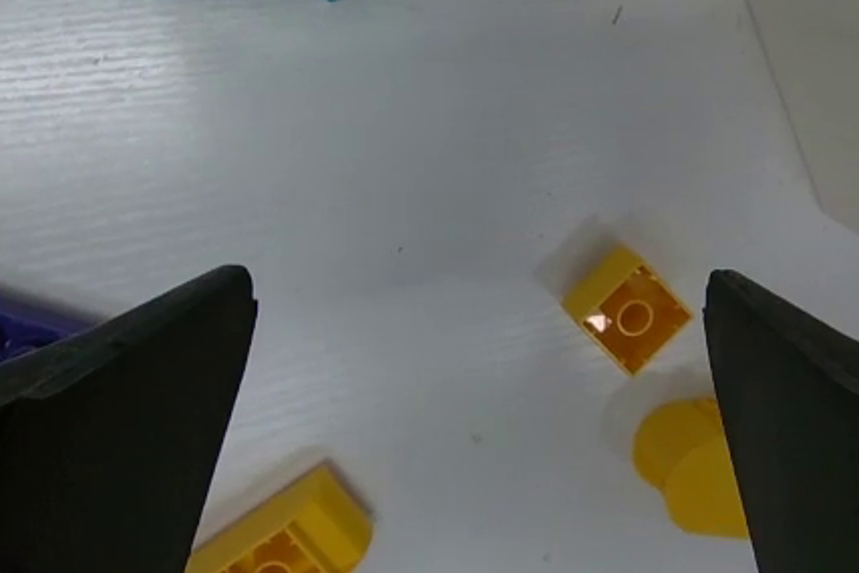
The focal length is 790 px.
<question>Suppose the image is cut down the middle and the two halves trade places. Would the orange lego near x=628, y=310 then sit in the left-hand half?
[1] yes
[2] no</question>
<answer>1</answer>
<question>With scissors working up from the picture's bottom, which of the yellow lego near x=686, y=463 or the orange lego near x=628, y=310 do they reach first?
[1] the orange lego
[2] the yellow lego</question>
<answer>2</answer>
<question>A graduated filter darkens the photo progressively toward its bottom edge. Which of the orange lego near x=628, y=310 or the yellow lego near x=686, y=463 gets darkened more?
[1] the orange lego
[2] the yellow lego</question>
<answer>2</answer>
<question>Suppose someone pokes the yellow lego near x=686, y=463 so it slides right in the picture; does it go away from the centre or toward the centre of the frame?
[1] away from the centre
[2] toward the centre</question>
<answer>1</answer>
